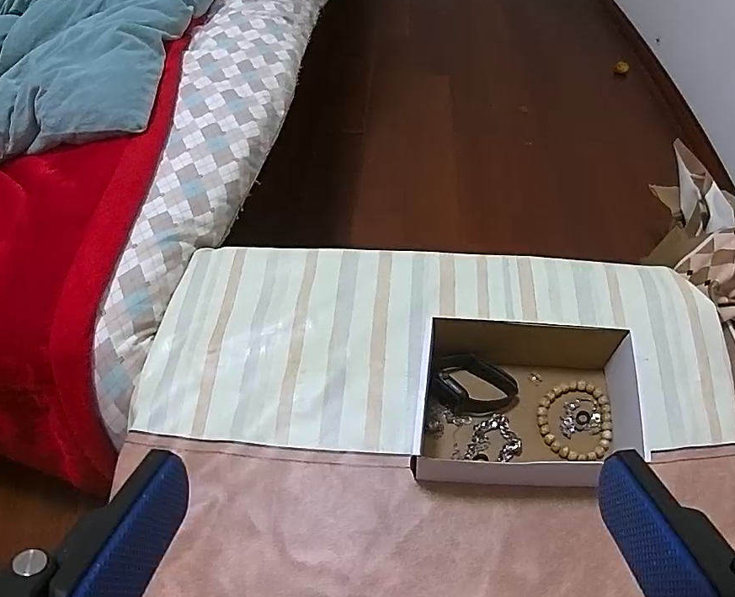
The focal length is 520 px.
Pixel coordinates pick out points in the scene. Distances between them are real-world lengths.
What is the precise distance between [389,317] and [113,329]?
284mm

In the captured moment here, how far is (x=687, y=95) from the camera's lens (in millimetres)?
1284

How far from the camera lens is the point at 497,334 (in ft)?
1.397

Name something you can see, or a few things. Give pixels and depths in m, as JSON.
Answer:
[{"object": "box", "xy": [526, 475], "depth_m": 0.370}]

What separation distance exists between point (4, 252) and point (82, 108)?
0.238 m

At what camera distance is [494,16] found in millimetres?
1780

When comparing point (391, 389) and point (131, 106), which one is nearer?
point (391, 389)

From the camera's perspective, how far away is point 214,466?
427mm

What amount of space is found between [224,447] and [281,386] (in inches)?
3.06

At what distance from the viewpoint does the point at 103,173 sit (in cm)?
59.0

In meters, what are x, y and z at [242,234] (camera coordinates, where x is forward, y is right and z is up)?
(1.175, -0.293, 0.149)

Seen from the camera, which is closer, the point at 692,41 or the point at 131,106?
the point at 131,106

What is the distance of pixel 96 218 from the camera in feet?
1.765

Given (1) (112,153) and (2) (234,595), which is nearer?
(2) (234,595)

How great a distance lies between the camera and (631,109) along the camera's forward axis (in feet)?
4.585

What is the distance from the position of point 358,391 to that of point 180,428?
0.171 meters

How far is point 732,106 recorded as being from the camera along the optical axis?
1038mm

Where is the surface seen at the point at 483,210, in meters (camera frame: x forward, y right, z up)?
(1.176, 0.271, 0.208)
